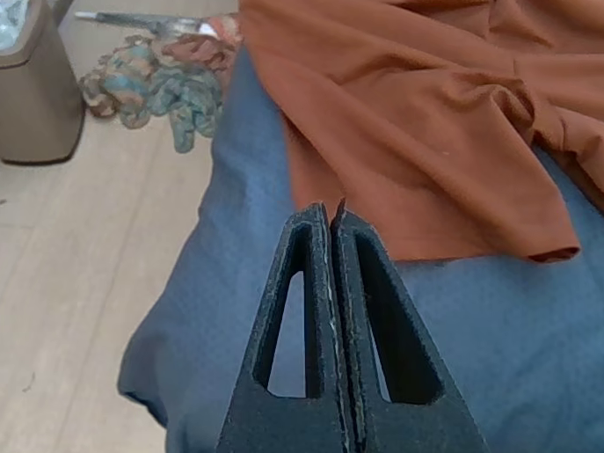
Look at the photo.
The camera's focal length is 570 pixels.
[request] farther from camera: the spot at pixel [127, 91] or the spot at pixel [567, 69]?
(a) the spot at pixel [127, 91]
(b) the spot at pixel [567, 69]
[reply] a
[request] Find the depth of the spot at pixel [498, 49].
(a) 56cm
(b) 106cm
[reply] a
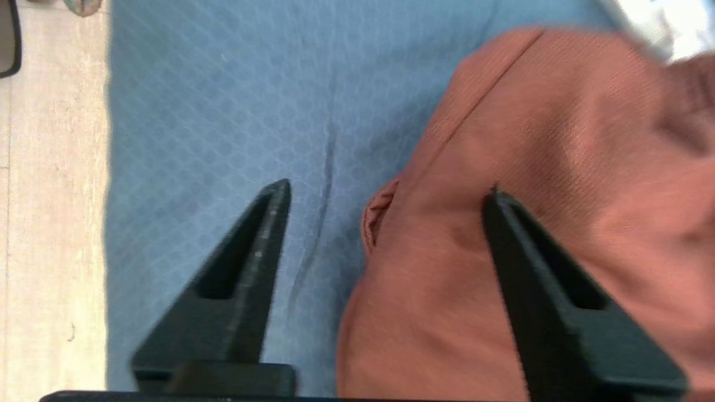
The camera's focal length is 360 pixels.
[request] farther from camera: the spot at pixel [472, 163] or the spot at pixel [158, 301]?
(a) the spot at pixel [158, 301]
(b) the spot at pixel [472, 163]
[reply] a
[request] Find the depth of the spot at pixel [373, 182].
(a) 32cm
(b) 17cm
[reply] b
